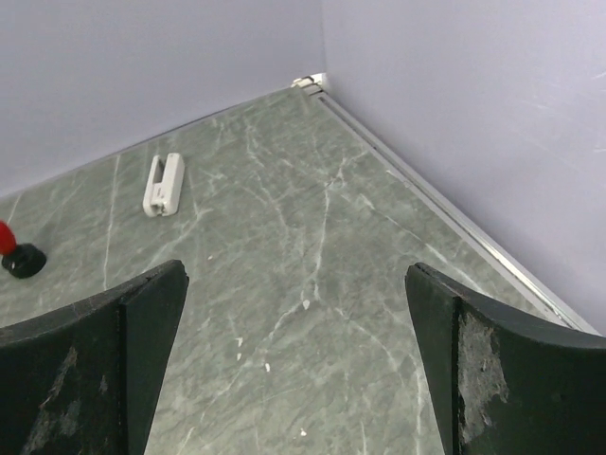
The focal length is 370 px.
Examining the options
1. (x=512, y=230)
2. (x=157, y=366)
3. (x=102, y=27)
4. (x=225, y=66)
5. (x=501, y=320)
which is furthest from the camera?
(x=225, y=66)

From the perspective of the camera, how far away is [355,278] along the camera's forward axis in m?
0.410

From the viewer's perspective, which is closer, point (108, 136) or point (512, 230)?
point (512, 230)

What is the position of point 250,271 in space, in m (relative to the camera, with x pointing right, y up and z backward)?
(-0.068, -0.054, -0.428)

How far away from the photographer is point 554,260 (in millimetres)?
400

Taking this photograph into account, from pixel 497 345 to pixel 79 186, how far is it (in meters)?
0.610

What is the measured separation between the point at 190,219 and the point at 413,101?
33.4 centimetres

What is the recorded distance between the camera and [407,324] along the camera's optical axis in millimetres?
371

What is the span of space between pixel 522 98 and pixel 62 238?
0.563 meters

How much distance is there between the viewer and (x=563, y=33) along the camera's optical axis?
0.957 feet

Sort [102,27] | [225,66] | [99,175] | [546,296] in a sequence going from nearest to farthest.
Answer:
[546,296], [102,27], [99,175], [225,66]

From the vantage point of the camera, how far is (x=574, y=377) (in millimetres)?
61

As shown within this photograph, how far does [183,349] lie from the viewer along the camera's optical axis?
0.376 metres

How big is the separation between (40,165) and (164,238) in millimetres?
274

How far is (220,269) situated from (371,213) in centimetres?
19.5

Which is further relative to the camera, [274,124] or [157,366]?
[274,124]

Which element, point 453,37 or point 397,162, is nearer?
point 453,37

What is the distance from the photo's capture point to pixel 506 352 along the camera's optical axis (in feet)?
0.264

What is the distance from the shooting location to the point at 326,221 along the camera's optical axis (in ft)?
1.524

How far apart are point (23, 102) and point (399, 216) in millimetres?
524

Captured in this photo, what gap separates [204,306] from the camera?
0.405 m

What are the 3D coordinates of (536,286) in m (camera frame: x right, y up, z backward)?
(0.241, -0.066, -0.394)

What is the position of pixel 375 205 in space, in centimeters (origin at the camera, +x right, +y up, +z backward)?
(8.3, 2.5, -47.3)
